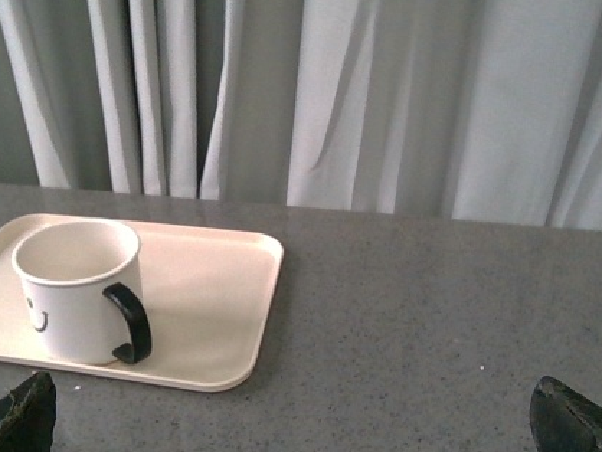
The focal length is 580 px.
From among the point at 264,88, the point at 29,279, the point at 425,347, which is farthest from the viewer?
the point at 264,88

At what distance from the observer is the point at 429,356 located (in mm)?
468

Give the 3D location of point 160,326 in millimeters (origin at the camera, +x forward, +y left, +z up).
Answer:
(480, 121, -86)

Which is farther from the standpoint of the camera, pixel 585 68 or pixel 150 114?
pixel 150 114

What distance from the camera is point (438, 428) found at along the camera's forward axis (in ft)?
1.318

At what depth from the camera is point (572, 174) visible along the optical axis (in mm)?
627

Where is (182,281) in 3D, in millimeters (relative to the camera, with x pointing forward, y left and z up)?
(540, 114, -53)

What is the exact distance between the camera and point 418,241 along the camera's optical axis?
0.638m

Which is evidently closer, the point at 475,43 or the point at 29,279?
the point at 29,279

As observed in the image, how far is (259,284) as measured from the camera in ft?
1.783

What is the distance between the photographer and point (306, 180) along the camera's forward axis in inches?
26.32

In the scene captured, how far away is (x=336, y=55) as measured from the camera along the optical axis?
22.48 inches

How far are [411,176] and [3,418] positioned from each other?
0.616m

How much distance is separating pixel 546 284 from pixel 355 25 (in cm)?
30.7

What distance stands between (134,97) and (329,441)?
451mm

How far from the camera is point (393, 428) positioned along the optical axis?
0.399m

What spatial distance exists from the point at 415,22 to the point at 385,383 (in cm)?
34.0

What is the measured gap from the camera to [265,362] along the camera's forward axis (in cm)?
45.1

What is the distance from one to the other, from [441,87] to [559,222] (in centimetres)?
20.4

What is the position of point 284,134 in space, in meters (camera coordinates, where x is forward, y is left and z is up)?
(0.669, 0.020, 0.104)

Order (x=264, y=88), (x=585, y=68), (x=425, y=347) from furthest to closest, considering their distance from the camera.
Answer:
(x=264, y=88), (x=585, y=68), (x=425, y=347)

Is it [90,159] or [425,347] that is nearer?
[425,347]

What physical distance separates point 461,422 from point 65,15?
0.576 metres
